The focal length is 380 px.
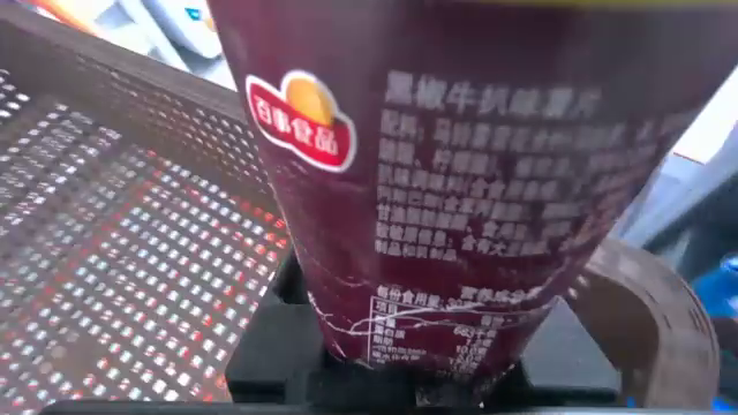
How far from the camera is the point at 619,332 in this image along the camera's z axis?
0.159m

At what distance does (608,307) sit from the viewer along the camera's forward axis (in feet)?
0.529

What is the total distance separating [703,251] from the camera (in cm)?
44.3

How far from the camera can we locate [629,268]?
15.7 cm

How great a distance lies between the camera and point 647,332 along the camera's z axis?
0.483 feet

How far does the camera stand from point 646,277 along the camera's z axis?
15.4 centimetres

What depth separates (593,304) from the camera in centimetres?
16.6

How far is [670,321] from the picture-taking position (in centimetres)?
14.4
